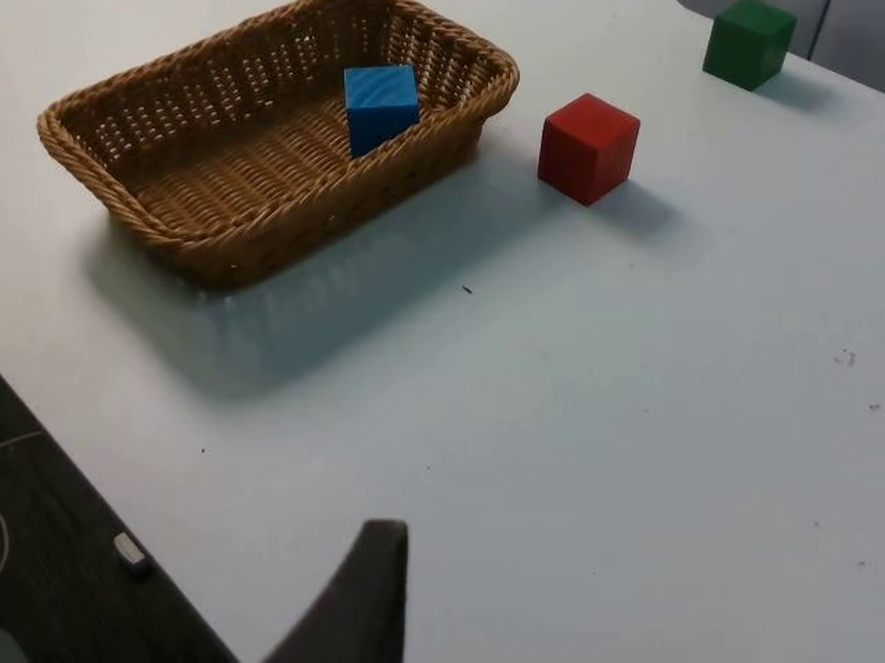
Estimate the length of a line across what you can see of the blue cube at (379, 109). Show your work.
True size: about 5.0 cm
Edges: (347, 113), (420, 105)
Size in the image = sqrt((420 - 347)^2 + (113 - 105)^2) = 73 px
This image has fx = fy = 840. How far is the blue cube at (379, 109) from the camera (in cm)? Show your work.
Distance from the camera = focal length * true size / size in the image = 840 * 5.0 / 73 = 57.5 cm
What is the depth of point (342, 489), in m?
0.448
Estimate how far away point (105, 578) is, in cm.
128.5
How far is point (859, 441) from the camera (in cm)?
47.7
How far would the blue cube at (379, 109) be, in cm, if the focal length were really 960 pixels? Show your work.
Distance from the camera = focal length * true size / size in the image = 960 * 5.0 / 73 = 65.8 cm
